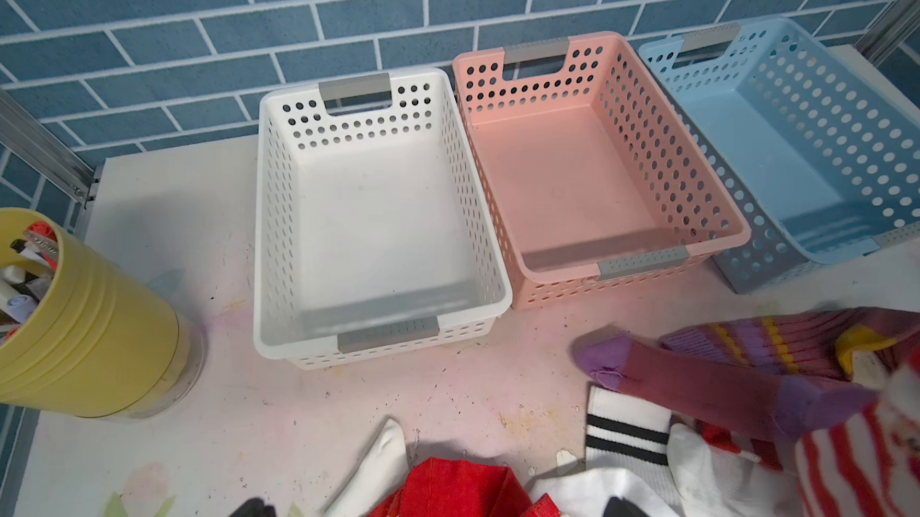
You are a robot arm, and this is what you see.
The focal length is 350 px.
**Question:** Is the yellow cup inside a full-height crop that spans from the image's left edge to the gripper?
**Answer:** yes

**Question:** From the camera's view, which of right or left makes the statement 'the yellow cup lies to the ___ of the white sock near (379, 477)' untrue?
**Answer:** right

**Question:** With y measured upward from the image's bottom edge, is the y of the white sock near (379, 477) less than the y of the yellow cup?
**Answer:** yes

